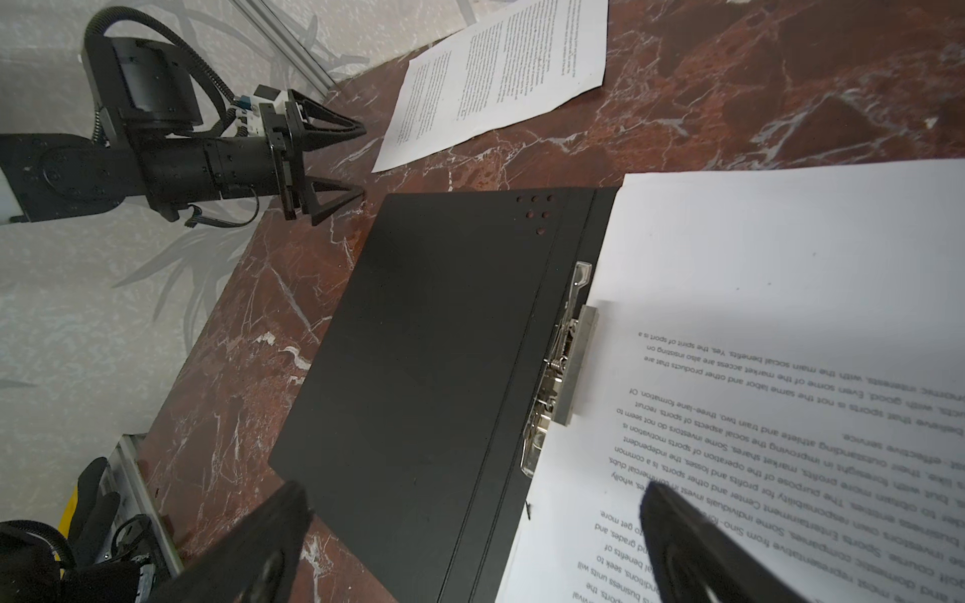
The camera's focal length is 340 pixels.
(1) If you had to nudge the black folder into the gripper's reach, which direction, right or left, in the camera frame would you nudge it?
A. left
B. right
Solution: B. right
(2) Interpolating halfway from the black folder toward the metal clip, is the new point to the left or right of where you started?
A. right
B. left
Solution: A. right
(3) Should a hand pushing the metal clip toward the gripper rest on its left side, camera's view?
A. no
B. yes
Solution: A. no
